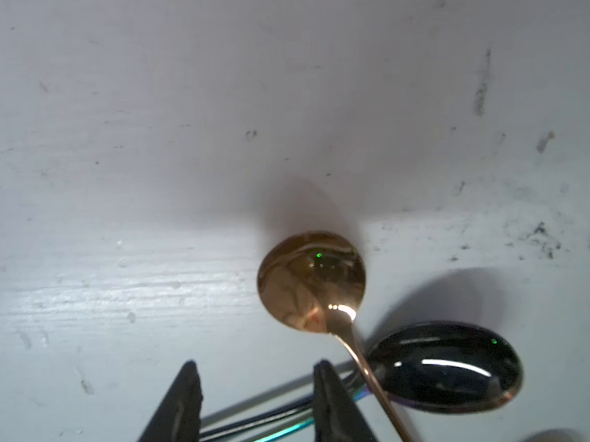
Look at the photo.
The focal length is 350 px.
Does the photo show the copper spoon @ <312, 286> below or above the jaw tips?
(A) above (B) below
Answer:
A
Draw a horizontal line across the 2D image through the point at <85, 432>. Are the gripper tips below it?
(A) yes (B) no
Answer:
B
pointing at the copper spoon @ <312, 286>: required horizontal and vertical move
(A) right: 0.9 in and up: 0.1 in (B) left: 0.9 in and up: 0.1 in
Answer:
A
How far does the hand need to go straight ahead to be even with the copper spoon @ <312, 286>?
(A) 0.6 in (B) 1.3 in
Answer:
B
